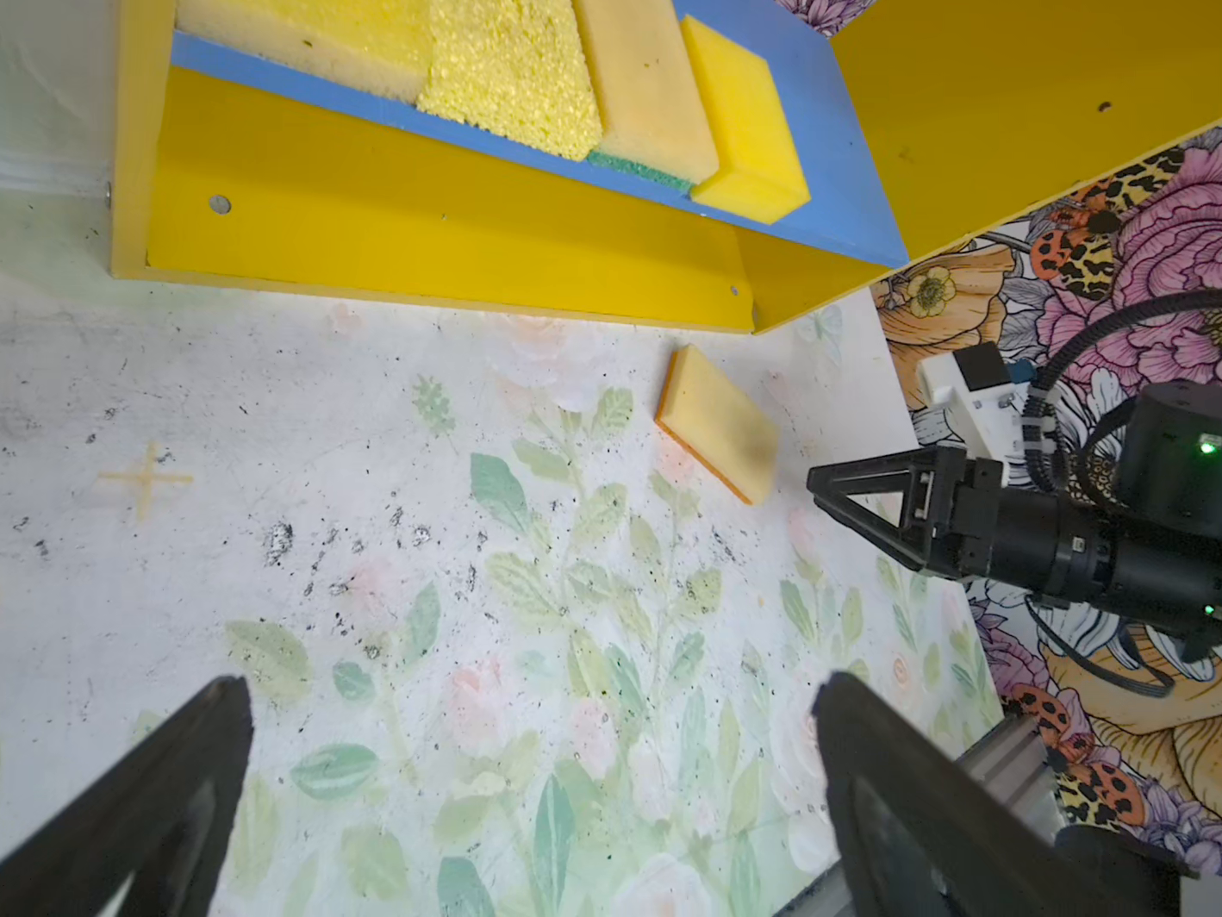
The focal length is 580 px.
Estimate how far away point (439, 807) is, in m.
0.271
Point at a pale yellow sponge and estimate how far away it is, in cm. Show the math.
Position in the image: (756, 186)
Endpoints: (743, 47), (751, 218)
Span in the image = √((751 − 743)² + (218 − 47)²) = 171 px
Physical span ≈ 9.0 cm
Depth = focal length × physical span ÷ span in the image = 580 × 9.0 ÷ 171 = 30.5 cm
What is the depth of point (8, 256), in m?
0.239
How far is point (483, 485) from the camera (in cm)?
33.6
